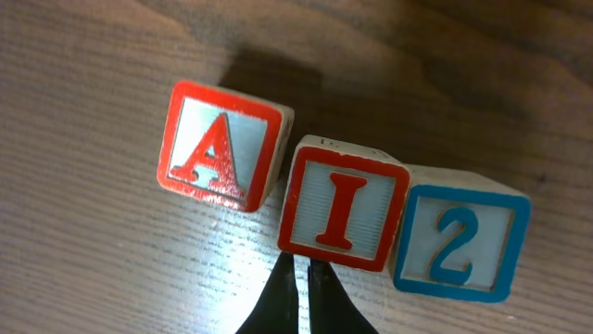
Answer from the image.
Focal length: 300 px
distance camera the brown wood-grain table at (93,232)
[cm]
It's about 12.0 centimetres away.
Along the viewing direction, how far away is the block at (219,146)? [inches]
About 3.1 inches.
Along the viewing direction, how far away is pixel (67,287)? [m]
0.126 metres, roughly.
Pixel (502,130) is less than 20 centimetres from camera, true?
yes
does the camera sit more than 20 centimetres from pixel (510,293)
no
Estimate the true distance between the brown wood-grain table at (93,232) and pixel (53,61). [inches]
They're about 2.6 inches apart.
